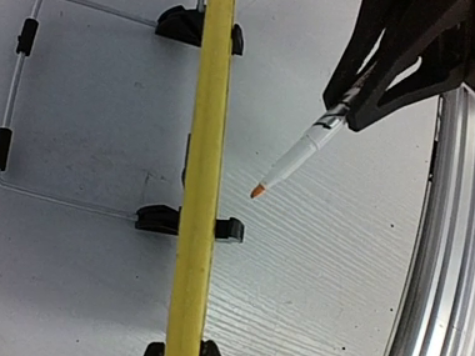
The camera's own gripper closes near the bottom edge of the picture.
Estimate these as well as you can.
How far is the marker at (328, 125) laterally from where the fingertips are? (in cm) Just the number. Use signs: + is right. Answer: +6.1
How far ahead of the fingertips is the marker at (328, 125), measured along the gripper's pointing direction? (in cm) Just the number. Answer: 10.0
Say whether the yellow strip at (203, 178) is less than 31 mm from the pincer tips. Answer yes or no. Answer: no
